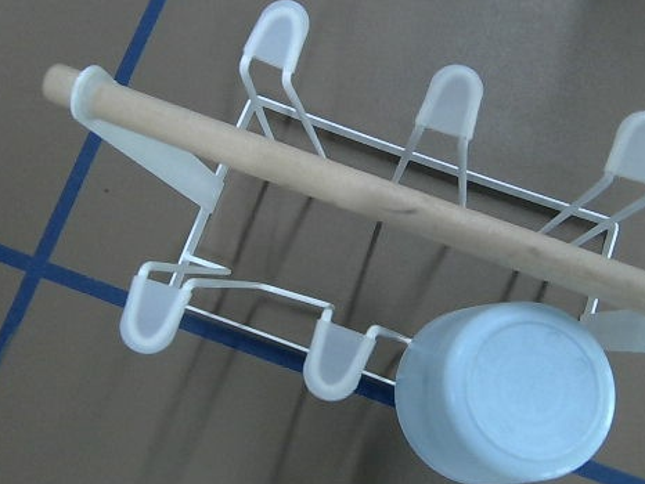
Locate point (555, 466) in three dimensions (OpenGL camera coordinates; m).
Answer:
(0.074, -0.071, -0.199)

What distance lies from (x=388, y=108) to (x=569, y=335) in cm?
21.9

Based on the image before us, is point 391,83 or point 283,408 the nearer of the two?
point 283,408

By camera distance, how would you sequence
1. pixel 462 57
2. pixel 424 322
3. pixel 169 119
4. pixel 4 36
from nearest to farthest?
pixel 169 119 < pixel 424 322 < pixel 462 57 < pixel 4 36

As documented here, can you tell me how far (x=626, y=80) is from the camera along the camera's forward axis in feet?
1.235

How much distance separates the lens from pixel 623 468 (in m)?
0.343

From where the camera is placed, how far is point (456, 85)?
0.734ft

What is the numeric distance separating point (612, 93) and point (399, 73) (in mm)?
130

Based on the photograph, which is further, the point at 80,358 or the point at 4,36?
the point at 4,36

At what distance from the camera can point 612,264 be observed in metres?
0.193

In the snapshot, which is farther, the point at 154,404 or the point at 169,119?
the point at 154,404

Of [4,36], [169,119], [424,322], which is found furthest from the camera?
[4,36]

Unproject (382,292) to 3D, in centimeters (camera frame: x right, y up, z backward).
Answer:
(3.5, -2.9, -37.0)

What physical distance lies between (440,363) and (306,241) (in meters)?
0.179

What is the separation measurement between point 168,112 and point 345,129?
0.179m

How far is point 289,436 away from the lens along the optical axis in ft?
1.194

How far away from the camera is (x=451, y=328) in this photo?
22.1 centimetres

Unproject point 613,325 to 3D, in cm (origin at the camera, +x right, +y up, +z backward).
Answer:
(13.6, -3.9, -29.0)

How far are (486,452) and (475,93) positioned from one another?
122mm

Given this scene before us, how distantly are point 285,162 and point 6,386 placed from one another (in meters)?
0.269

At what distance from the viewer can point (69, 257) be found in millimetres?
393

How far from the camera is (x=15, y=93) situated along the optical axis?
1.358 ft

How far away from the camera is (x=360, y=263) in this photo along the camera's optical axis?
374 millimetres
